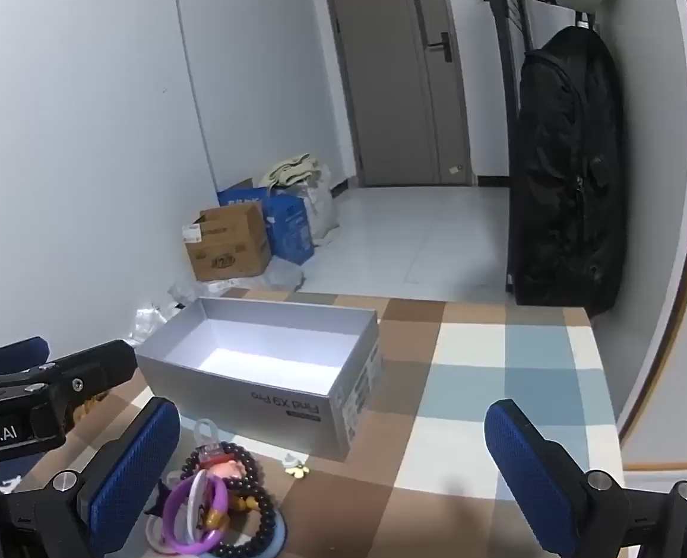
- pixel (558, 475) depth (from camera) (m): 0.06
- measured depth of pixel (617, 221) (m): 0.38
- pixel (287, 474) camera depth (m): 0.22
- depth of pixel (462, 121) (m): 2.20
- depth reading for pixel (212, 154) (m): 1.39
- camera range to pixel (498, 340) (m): 0.31
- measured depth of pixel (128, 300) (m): 1.05
